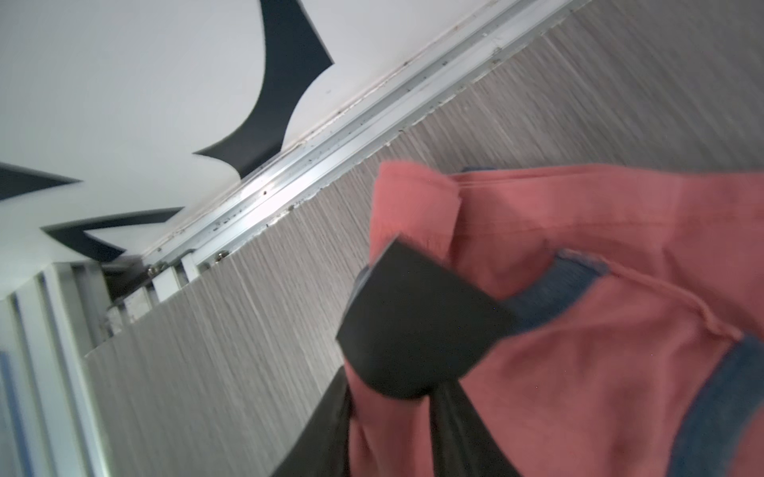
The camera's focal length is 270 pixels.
Query: Should the gripper go up or down in the onboard camera view so it's aimed squarely at the red garment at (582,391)?
Result: down
Query: How far is the red garment from where the picture was taken? No need to be exact. Spell it out.
Result: five inches
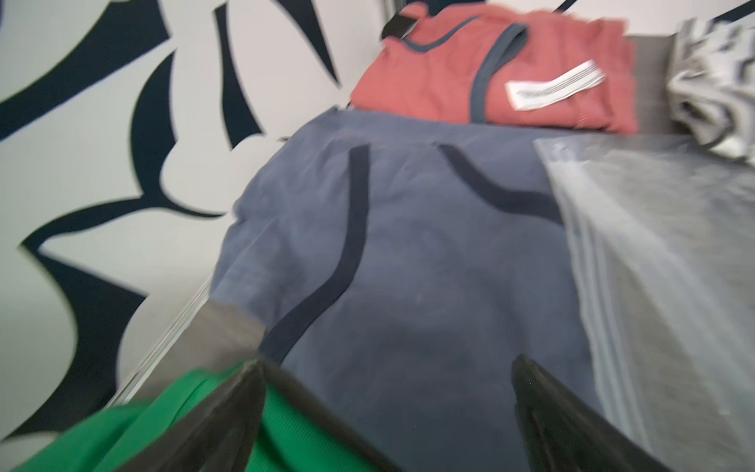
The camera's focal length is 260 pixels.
Query: Should the gripper go up or down in the onboard camera view so it's aimed squarely at the green cloth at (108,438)?
Result: down
Query: How far is the green cloth from where the picture was taken? No need to be exact. Spell it out.
Result: six inches
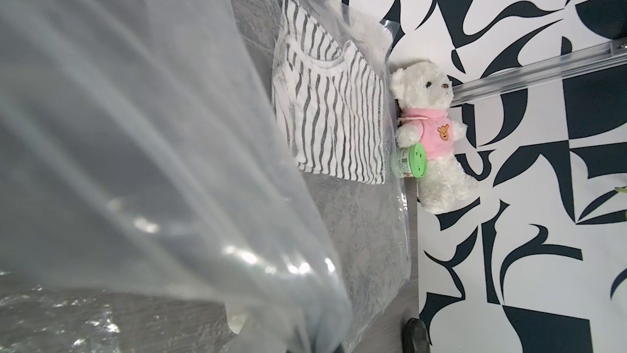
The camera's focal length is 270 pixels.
Query: Should the gripper go up or down in the onboard camera view so it's aimed squarely at the striped cloth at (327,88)?
Result: up
Query: How far is the striped cloth from where the picture was taken? No need to be exact. Spell it out.
Result: sixteen inches
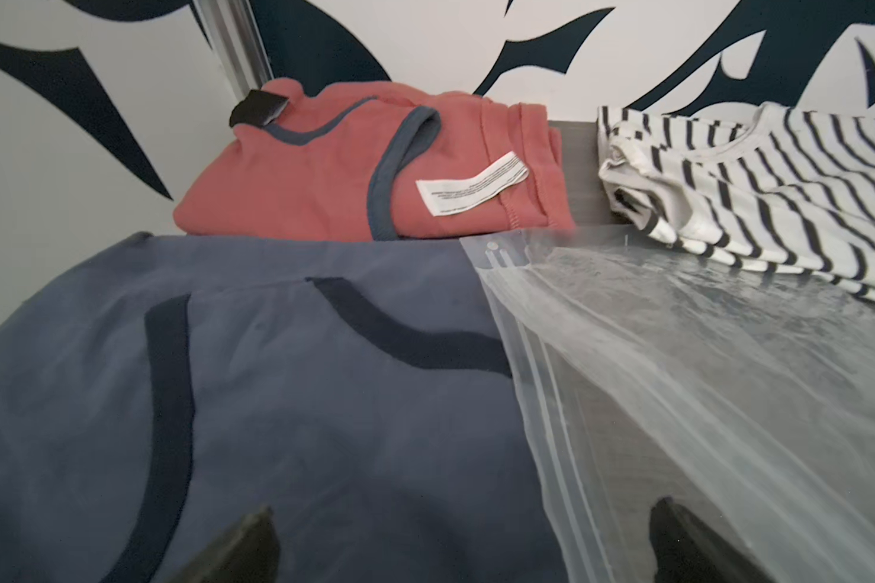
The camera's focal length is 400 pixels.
Query: Should the gripper go up or down in the onboard camera view so it's aimed squarely at the black-and-white striped garment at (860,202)?
Result: up
Query: How far is the black-and-white striped garment from where the picture was taken? No need to be exact. Spell it out.
Result: eleven inches
